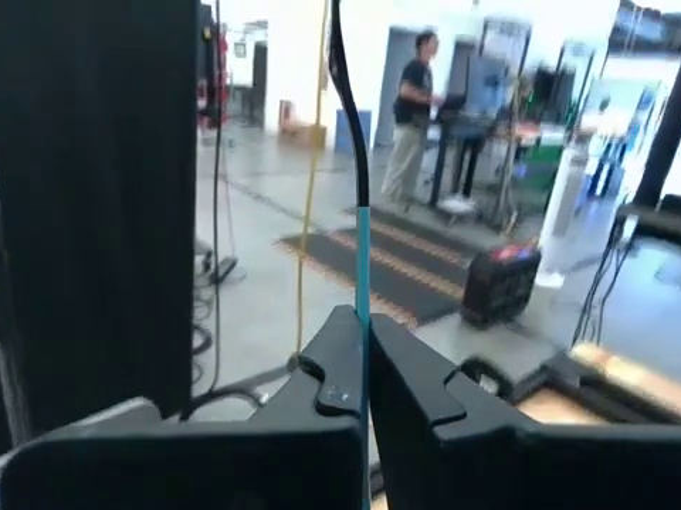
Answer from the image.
What's the additional depth of pixel (508, 347) compared with pixel (396, 456)? Use a full sentence. The camera's distance to pixel (508, 347) is greater than its distance to pixel (396, 456) by 2.22 metres.
Looking from the camera, how much further away is pixel (677, 336) than pixel (179, 170)? Use a full sentence. The depth offset of pixel (677, 336) relative to pixel (179, 170) is 1.26 metres.
Work out how far pixel (261, 315) is from the camera's viewpoint. Use a full sentence. The camera is separated from pixel (261, 315) by 2.36 metres.
